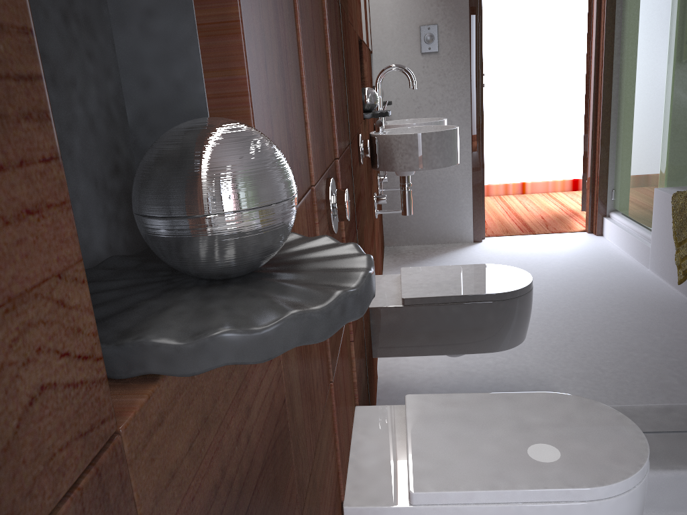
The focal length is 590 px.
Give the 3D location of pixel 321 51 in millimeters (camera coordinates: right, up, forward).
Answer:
(-38, 358, 1033)

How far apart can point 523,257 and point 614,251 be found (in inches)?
8.6

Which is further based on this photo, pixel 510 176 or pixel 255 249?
pixel 510 176

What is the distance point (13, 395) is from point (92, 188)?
31 cm

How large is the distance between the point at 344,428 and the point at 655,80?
1.04 m

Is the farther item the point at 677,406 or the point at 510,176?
the point at 677,406

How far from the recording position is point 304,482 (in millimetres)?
682

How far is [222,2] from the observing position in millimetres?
506

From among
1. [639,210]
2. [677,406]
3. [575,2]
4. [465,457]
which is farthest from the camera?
[677,406]

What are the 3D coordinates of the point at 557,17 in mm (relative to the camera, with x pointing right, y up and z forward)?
(478, 538, 1332)

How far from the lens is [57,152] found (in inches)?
8.8

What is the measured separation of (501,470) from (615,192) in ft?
2.51

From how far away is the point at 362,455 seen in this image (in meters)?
1.13

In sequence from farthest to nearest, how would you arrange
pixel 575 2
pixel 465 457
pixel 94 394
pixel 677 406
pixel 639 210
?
pixel 677 406 > pixel 639 210 > pixel 575 2 > pixel 465 457 > pixel 94 394

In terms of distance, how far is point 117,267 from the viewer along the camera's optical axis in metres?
0.43

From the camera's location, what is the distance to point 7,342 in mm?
189

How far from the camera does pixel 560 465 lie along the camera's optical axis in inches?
40.2

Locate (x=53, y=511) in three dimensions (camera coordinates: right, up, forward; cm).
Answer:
(-10, -9, 21)

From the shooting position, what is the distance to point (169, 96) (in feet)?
1.75

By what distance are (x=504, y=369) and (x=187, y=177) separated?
1.39m

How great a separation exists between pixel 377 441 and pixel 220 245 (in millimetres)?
921

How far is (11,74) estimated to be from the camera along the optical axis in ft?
0.65
